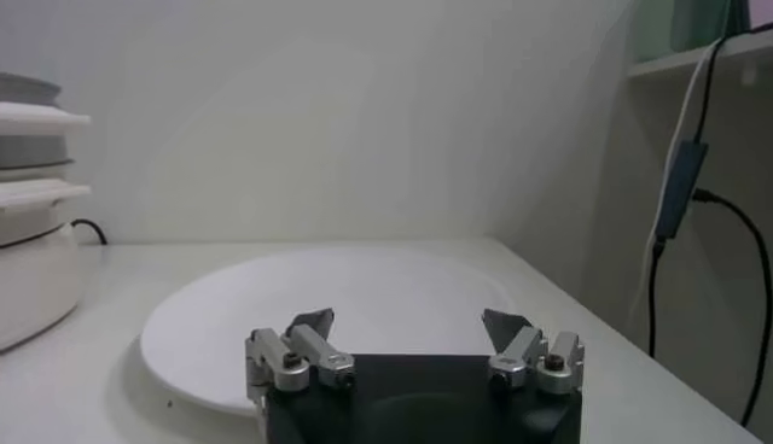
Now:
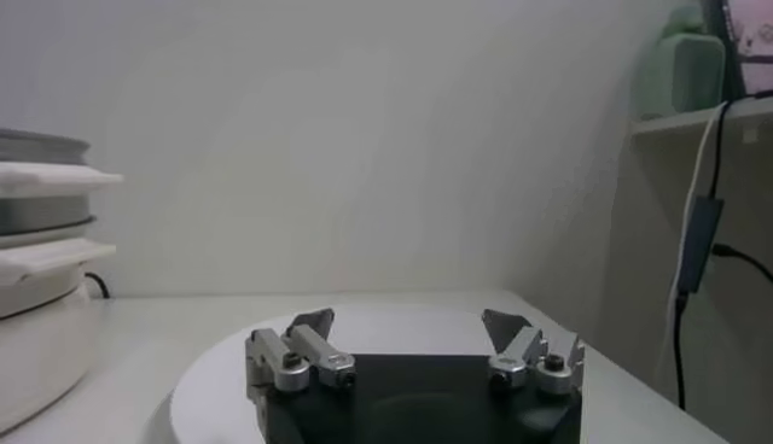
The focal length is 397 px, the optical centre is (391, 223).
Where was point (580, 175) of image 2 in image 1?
[570, 121]
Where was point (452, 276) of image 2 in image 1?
[438, 224]
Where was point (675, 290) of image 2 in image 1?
[654, 234]
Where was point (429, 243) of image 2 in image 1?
[415, 190]
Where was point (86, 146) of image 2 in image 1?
[57, 88]
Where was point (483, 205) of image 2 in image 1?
[470, 153]
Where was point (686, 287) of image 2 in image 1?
[664, 233]
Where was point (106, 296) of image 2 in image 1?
[104, 242]
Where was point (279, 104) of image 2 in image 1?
[260, 48]
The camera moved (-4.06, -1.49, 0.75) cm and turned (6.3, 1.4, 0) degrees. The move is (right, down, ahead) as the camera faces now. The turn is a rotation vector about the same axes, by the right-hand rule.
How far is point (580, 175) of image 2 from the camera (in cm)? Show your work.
Same point in image 1: (570, 121)
Lens distortion: small
Corrected for the turn = (570, 121) rotated by (-6.3, -1.4, 0) degrees = (555, 167)
Shift in x = 555 - 580 = -25 px
Pixels from centre = 555 - 391 = 164 px
Depth = (focal length * move right - pixels from centre * move ahead) / shift = (397 * (-4.06) - 164 * 0.75) / (-25) = (-1611.82 - 123) / (-25) = -1734.82 / (-25) = 69.4 cm
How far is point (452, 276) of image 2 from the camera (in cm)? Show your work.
Same point in image 1: (438, 224)
Lens distortion: small
Corrected for the turn = (438, 224) rotated by (-6.3, -1.4, 0) degrees = (428, 268)
Shift in x = 428 - 452 = -24 px
Pixels from centre = 428 - 391 = 37 px
Depth = (focal length * move right - pixels from centre * move ahead) / shift = (397 * (-4.06) - 37 * 0.75) / (-24) = (-1611.82 - 27.75) / (-24) = -1639.57 / (-24) = 68.3 cm
